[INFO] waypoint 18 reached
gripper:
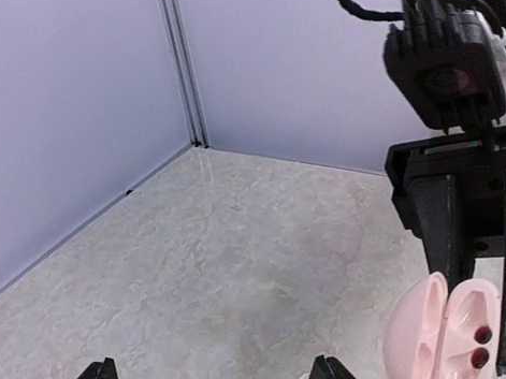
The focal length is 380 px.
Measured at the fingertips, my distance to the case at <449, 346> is 3.1in.
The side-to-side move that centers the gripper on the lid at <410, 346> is 2.5in right.
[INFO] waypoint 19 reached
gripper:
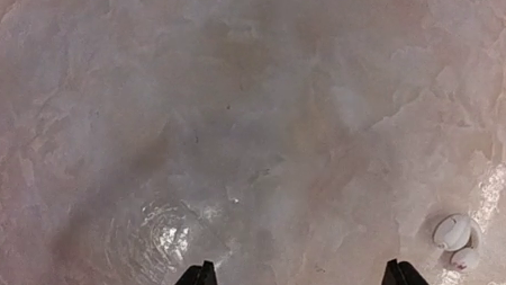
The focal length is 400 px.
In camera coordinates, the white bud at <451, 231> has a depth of 6.2in.
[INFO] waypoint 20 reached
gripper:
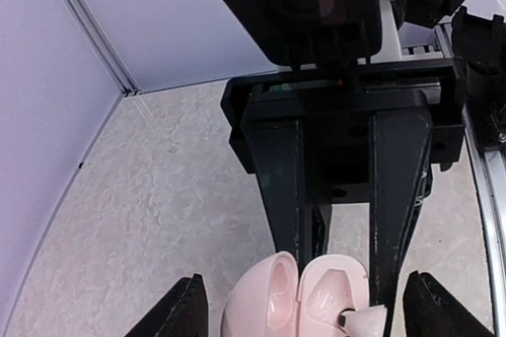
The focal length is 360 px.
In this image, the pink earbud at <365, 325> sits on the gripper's right.
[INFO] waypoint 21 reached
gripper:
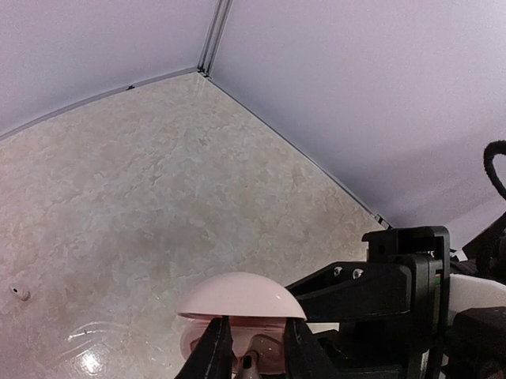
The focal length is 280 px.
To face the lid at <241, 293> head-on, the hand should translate 0.2in left and 0.6in up.
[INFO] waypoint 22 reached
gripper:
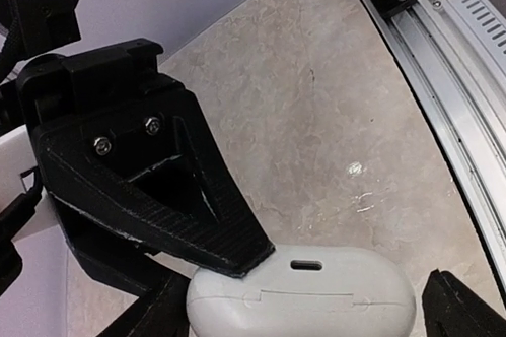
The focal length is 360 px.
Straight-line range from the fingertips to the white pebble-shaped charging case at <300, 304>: 0.5in.
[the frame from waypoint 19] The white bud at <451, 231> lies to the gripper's right.
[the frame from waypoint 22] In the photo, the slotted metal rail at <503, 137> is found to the right of the gripper.
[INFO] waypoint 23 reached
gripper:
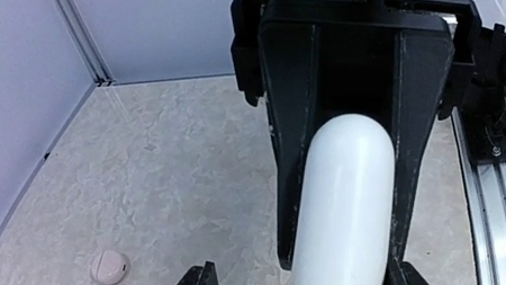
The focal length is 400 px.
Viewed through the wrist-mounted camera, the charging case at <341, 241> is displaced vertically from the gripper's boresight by 0.7in up.
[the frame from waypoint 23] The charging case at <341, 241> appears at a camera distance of 3.4in.
